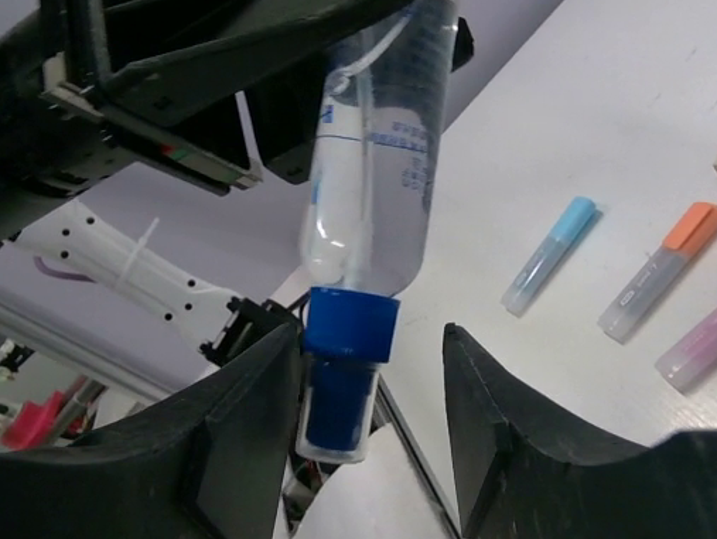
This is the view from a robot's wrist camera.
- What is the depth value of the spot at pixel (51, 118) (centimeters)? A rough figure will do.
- 18 cm.
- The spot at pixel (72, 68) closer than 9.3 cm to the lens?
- No.
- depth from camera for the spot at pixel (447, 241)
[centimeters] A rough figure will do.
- 62 cm.
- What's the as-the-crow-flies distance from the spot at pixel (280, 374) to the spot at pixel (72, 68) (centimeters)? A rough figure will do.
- 9 cm.
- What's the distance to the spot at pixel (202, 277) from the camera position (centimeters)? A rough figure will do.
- 83 cm.
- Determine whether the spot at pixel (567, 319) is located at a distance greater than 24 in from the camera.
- No.
